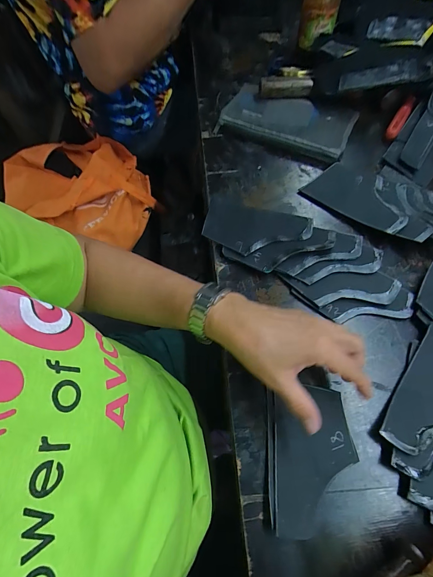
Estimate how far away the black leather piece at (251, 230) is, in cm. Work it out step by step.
Endpoints: (206, 215), (308, 238)
Physical size: about 14.4 cm
Apparent size = sqrt((308 - 206)^2 + (238 - 215)^2) = 105 px
Focal length: about 300 px
Distance = focal length * physical size / apparent size = 300 * 14.4 / 105 = 41.1 cm
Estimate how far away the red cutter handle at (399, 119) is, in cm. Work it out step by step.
Endpoints: (412, 97), (386, 140)
Physical size: about 8.2 cm
Apparent size = sqrt((412 - 386)^2 + (140 - 97)^2) = 50 px
Distance = focal length * physical size / apparent size = 300 * 8.2 / 50 = 49.2 cm
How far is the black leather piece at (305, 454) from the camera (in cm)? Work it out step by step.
Endpoints: (309, 385), (307, 539)
Physical size: about 15.4 cm
Apparent size = sqrt((309 - 307)^2 + (539 - 385)^2) = 154 px
Distance = focal length * physical size / apparent size = 300 * 15.4 / 154 = 30.0 cm
